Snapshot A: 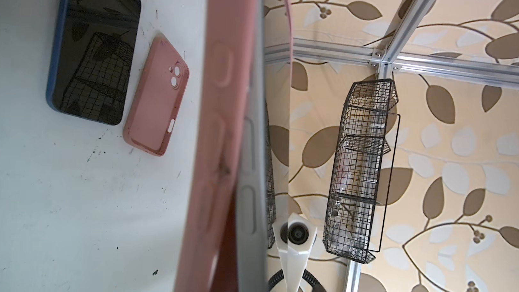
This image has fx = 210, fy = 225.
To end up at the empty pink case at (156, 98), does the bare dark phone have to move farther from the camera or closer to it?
Farther
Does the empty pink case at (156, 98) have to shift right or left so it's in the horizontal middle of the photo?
Right
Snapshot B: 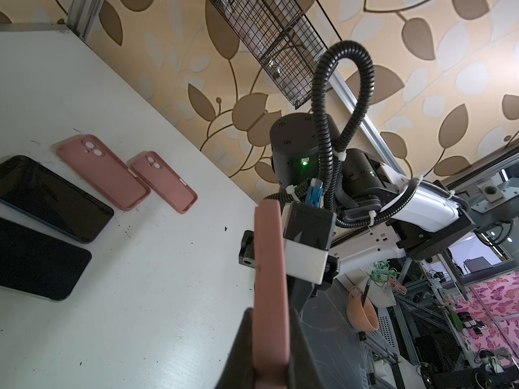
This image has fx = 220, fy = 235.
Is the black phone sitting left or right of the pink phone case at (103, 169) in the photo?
Left
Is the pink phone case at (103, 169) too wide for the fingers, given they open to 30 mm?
Yep
